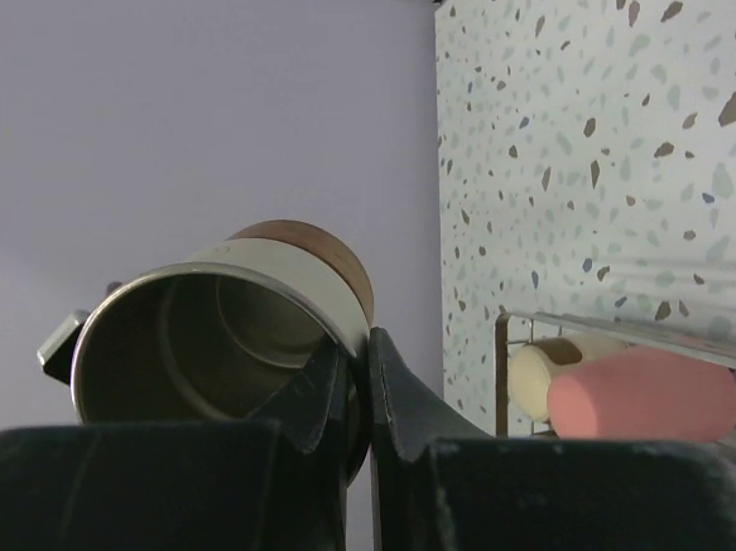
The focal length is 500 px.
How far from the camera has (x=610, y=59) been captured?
0.452 metres

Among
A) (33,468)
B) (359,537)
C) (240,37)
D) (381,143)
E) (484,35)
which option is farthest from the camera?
(381,143)

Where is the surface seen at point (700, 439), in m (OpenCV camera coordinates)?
(0.225, 0.111, 0.333)

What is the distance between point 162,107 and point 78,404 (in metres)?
0.683

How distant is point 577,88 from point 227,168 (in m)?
0.492

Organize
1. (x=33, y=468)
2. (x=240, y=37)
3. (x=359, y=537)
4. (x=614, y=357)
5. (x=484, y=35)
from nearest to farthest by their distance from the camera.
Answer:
1. (x=33, y=468)
2. (x=359, y=537)
3. (x=614, y=357)
4. (x=484, y=35)
5. (x=240, y=37)

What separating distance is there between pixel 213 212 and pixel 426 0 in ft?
1.590

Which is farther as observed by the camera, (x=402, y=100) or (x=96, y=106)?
(x=402, y=100)

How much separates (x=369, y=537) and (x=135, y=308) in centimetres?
10.1

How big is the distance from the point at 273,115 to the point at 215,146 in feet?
0.330

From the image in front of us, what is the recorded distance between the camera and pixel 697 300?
1.271 ft

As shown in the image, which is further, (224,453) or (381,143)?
(381,143)

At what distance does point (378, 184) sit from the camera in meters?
0.819

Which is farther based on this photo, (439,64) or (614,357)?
(439,64)

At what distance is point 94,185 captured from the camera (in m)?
0.697

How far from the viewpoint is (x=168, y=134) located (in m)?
0.717

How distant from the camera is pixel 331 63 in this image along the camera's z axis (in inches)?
30.45

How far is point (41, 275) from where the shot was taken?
690mm

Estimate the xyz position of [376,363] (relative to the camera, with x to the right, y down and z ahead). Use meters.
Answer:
(0.002, 0.019, 0.108)

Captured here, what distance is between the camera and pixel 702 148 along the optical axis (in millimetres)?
374

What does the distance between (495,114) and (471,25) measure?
14.3cm

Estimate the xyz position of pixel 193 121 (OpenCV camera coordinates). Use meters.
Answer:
(-0.256, -0.226, 0.725)

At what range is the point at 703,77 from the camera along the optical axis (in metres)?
0.369
